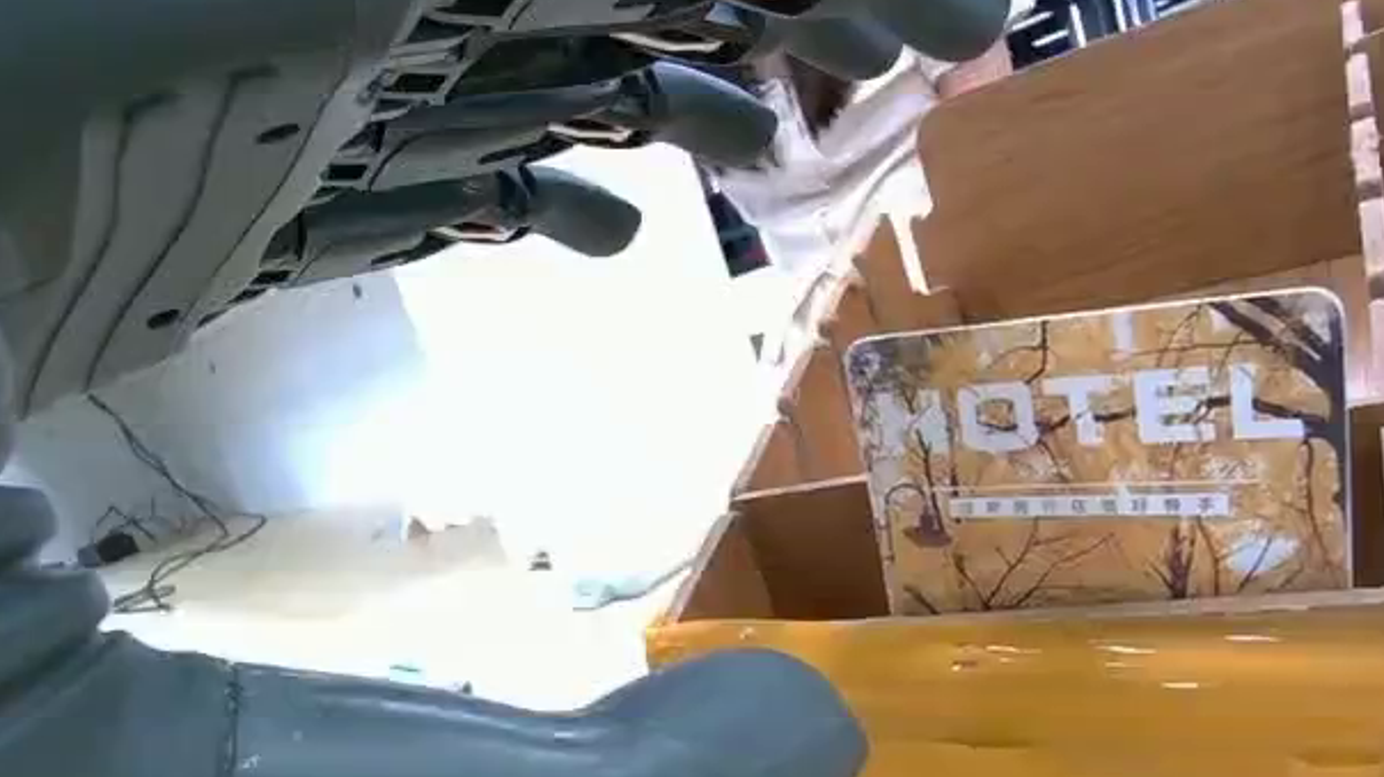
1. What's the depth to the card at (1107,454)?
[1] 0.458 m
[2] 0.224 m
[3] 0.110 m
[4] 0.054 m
3
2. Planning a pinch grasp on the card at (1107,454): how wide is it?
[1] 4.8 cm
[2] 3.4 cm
2
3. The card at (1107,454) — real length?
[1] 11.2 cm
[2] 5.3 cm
2
